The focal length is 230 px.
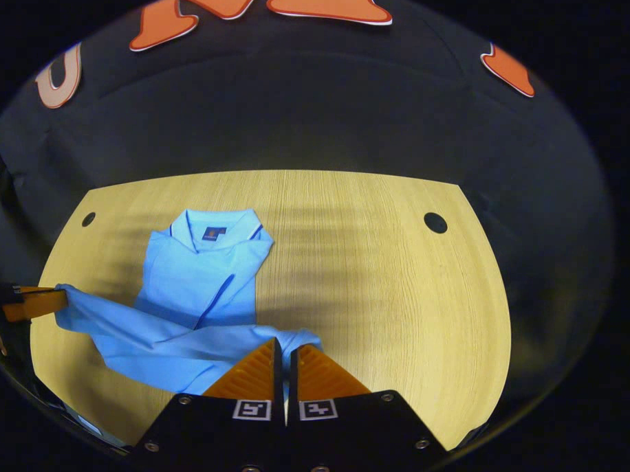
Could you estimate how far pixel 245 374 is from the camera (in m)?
0.09

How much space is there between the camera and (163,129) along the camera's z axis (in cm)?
30.4

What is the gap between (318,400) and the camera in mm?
68

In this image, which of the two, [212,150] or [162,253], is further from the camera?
[212,150]

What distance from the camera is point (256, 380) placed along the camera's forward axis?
0.08 metres

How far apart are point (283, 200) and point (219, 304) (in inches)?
9.85

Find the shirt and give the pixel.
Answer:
(204, 277)

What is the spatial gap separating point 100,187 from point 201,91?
0.54 meters

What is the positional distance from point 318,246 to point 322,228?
0.144 feet

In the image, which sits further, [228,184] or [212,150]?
[228,184]

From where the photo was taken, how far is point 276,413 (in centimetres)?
5.7

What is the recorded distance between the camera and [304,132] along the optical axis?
14.52 inches

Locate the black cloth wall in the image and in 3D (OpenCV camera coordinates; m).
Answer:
(280, 109), at (-0.048, -0.238, 0.307)

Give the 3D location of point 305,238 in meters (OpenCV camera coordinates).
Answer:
(-0.015, 0.005, 0.369)

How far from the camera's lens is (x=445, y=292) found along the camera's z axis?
0.32 metres

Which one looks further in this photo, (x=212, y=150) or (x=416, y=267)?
(x=212, y=150)

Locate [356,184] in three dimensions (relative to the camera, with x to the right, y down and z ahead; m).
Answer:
(0.093, -0.127, 0.467)

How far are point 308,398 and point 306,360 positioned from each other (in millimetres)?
38

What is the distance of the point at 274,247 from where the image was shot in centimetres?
35.6
